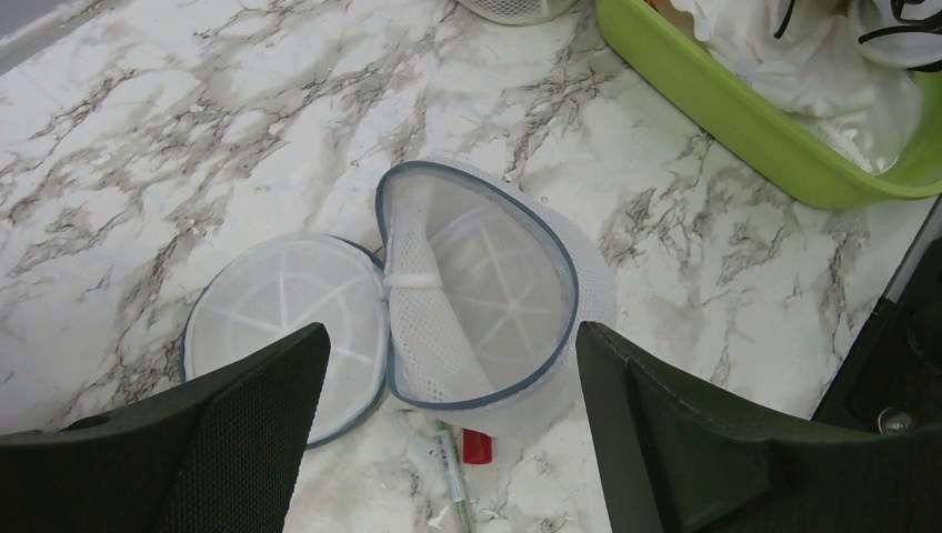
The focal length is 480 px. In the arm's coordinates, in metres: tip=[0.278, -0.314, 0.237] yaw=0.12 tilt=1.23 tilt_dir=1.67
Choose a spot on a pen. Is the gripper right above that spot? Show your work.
Pen: pixel (453, 472)
Where the gripper would land: (444, 391)
Offset right in the image: about 0.007 m
Offset up in the image: about -0.048 m
Image right, in the arm's axes = (cos(yaw), sin(yaw)) = (cos(0.12), sin(0.12)) = (0.993, 0.120)
Image up, in the arm's axes = (-sin(yaw), cos(yaw)) = (-0.120, 0.993)
Move = offset right * image right + offset up * image up = 0.007 * (0.993, 0.120) + (-0.048) * (-0.120, 0.993) = (0.013, -0.047) m
Target = tip + move = (0.278, -0.314) + (0.013, -0.047) = (0.291, -0.361) m
Distance to move = sqrt(0.013^2 + (-0.047)^2) = 0.049 m
Lined up (within 0.02 m)? 0.049 >= 0.02, so no
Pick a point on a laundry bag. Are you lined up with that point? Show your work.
Laundry bag: pixel (488, 277)
Where the gripper would land: (444, 391)
Offset right in the image: about 0.034 m
Offset up in the image: about 0.095 m
Image right, in the arm's axes = (cos(yaw), sin(yaw)) = (cos(0.12), sin(0.12)) = (0.993, 0.120)
Image up, in the arm's axes = (-sin(yaw), cos(yaw)) = (-0.120, 0.993)
Move = offset right * image right + offset up * image up = 0.034 * (0.993, 0.120) + 0.095 * (-0.120, 0.993) = (0.022, 0.098) m
Target = tip + move = (0.278, -0.314) + (0.022, 0.098) = (0.300, -0.216) m
Distance to move = sqrt(0.022^2 + 0.098^2) = 0.100 m
Lined up (within 0.02 m)? 0.100 >= 0.02, so no
